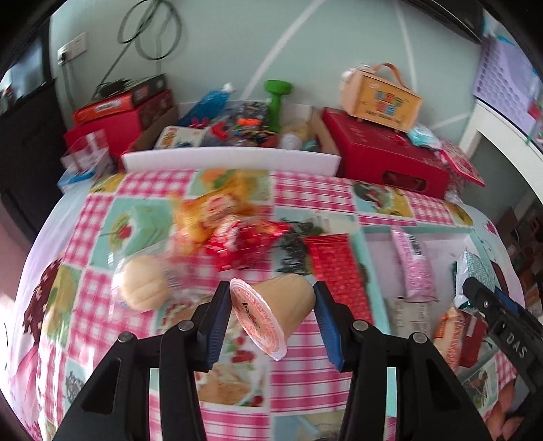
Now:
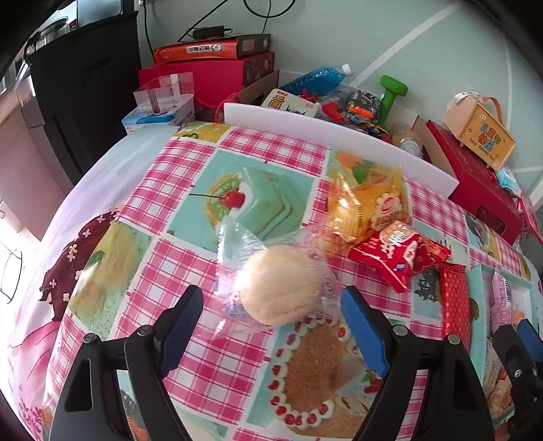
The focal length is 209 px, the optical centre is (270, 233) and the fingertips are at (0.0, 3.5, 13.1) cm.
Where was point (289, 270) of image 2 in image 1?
[140, 271]
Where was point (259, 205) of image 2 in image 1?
[141, 232]
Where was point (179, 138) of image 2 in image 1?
[92, 194]
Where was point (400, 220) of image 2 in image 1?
[235, 213]
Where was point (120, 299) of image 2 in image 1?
[70, 315]
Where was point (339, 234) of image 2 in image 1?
[189, 238]
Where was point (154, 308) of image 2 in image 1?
[88, 316]
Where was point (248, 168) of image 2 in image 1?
[135, 206]
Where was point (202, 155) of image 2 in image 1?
[106, 204]
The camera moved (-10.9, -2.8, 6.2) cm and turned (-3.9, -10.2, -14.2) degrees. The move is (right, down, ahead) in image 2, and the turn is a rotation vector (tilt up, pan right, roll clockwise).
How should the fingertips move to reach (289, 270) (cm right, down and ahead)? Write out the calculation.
In image 1: (140, 271)
Lens distortion: too large to triangulate
Depth by eye ≈ 13.0 cm
Right of the camera = (x - centre x) × depth / focal length = (289 - 270) × 13.0 / 209 = 1.2 cm
Down from the camera = (y - centre y) × depth / focal length = (270 - 233) × 13.0 / 209 = 2.3 cm
Offset = (right, down, depth) - fingertips = (1.2, 2.3, 13.0) - (0.0, 3.5, 13.1) = (1.2, -1.2, -0.1) cm
Would the fingertips close on that exact spot? maybe
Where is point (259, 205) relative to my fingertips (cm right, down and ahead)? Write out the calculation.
In image 1: (141, 232)
Lens distortion: too large to triangulate
Depth by eye ≈ 20.1 cm
Right of the camera = (x - centre x) × depth / focal length = (259 - 270) × 20.1 / 209 = -1.1 cm
Down from the camera = (y - centre y) × depth / focal length = (205 - 233) × 20.1 / 209 = -2.7 cm
Offset = (right, down, depth) - fingertips = (-1.1, -2.7, 20.1) - (0.0, 3.5, 13.1) = (-1.1, -6.2, 7.0) cm
Would the fingertips close on that exact spot? no
